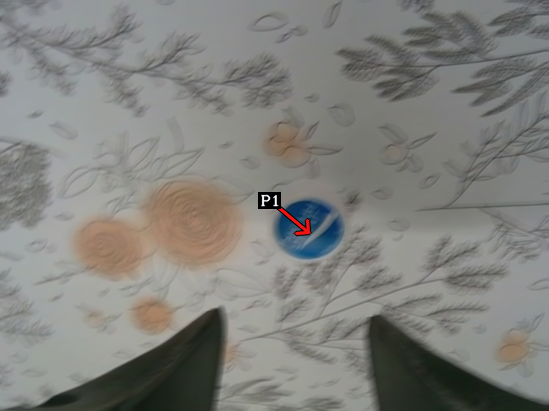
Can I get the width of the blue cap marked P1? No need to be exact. Looks like 3 cm.
